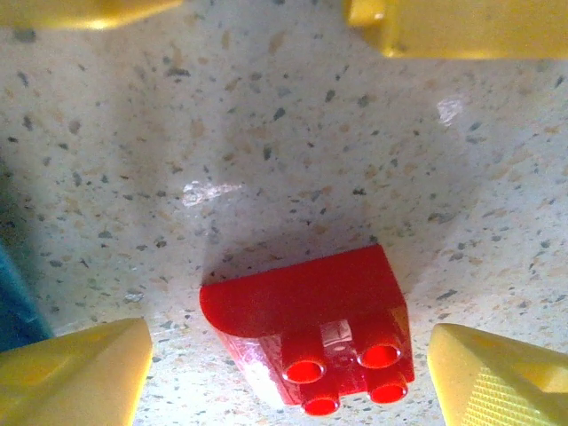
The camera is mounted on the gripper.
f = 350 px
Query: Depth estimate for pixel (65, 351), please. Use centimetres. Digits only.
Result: 7.1
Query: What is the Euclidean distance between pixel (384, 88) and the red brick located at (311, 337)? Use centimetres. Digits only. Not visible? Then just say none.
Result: 5.4
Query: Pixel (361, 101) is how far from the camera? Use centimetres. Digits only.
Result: 6.5
